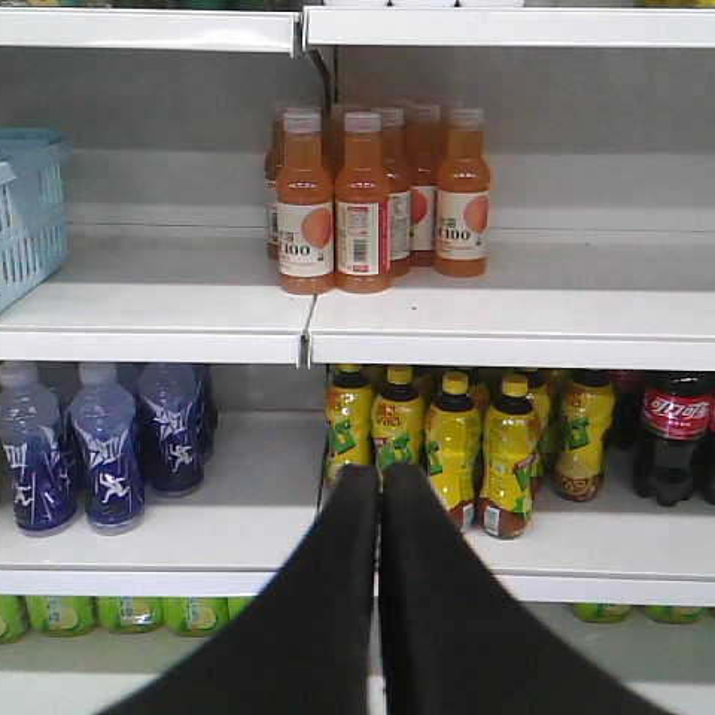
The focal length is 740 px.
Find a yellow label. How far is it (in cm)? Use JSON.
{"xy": [453, 432], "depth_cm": 86.1}
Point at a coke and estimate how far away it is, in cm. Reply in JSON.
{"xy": [675, 408], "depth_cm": 91.9}
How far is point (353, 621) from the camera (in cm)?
7.4
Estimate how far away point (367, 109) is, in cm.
83.8
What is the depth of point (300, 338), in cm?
74.8
